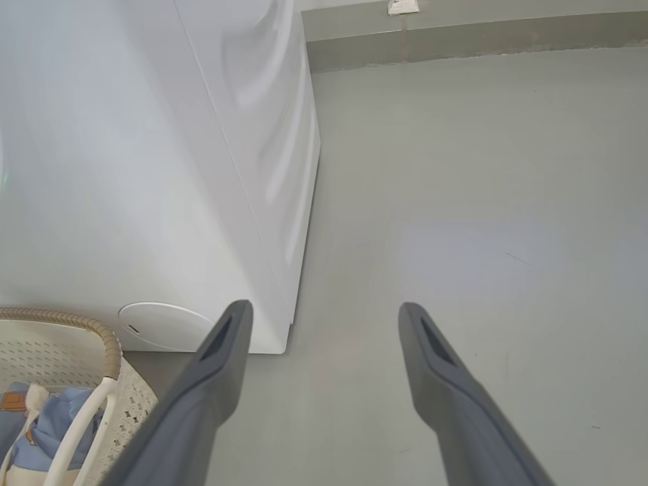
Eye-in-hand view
Guess how far the point at column 335, row 271 is from the lens.
492 mm
Please determine whether the point at column 327, row 194 is closer to the camera than the point at column 505, row 459. True or false?
False
how much behind the point at column 361, row 399 is the point at column 474, row 255
103 mm
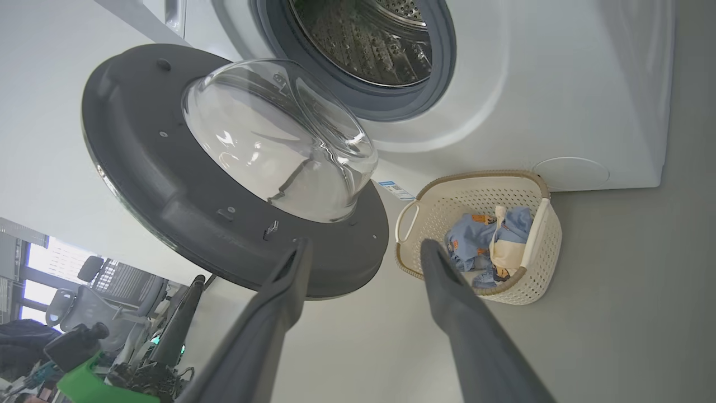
Guess how far the point at column 591, row 269 is from the lens.
425 mm
Please determine whether the point at column 403, row 337 is closer to the camera than the point at column 296, row 354. True or false?
True
how much behind the point at column 584, row 59 is the point at column 480, row 90
112 mm
